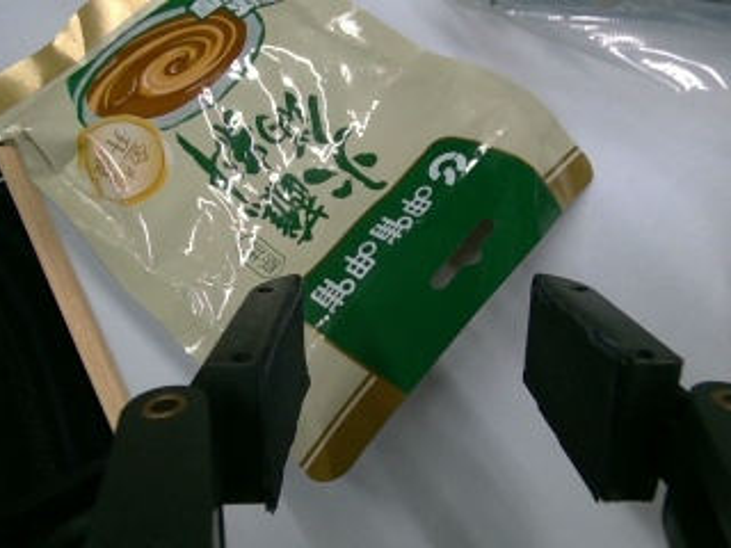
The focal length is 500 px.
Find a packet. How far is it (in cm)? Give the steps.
Pixel: (254, 142)
Edge pixels: (137, 298), (389, 30)
Size in the image = √((389 - 137)² + (298 - 30)²) = 368 px
Physical size ≈ 12.7 cm
Depth = focal length × physical size / size in the image = 500 × 12.7 / 368 = 17.3 cm
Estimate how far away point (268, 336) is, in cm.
7.6
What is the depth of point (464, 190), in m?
0.140
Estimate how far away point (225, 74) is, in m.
0.166
